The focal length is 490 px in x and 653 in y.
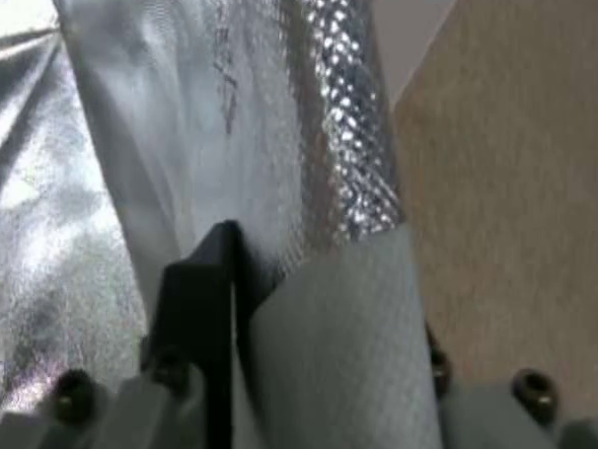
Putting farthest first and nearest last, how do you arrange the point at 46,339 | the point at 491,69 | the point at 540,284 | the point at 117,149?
the point at 491,69 → the point at 540,284 → the point at 117,149 → the point at 46,339

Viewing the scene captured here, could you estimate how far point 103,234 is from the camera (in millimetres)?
286

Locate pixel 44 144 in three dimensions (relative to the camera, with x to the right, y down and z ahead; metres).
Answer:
(-0.161, -0.038, 0.292)

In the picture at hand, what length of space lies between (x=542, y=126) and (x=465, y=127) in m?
0.08

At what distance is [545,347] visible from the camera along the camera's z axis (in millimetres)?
361

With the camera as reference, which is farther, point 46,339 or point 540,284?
point 540,284

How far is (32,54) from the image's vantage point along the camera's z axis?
1.022 feet

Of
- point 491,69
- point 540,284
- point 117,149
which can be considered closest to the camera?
point 117,149

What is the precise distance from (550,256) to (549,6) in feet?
0.80

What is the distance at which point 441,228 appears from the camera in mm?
379

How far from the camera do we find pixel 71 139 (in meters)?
0.30

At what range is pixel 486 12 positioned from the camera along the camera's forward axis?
0.50m

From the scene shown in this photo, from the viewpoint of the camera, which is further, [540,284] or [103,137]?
[540,284]

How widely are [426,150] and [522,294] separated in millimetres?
105

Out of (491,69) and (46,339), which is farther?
(491,69)

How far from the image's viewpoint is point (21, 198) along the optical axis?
10.86 inches

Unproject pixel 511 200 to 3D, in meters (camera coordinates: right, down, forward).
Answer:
(0.164, -0.014, 0.412)

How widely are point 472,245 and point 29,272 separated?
30.2 centimetres

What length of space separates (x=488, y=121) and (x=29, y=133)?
0.36 meters

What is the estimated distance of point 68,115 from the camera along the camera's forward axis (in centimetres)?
30.4

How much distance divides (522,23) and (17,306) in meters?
0.49

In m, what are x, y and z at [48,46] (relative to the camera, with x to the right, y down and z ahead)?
(-0.171, -0.092, 0.317)

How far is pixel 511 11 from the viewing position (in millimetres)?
517
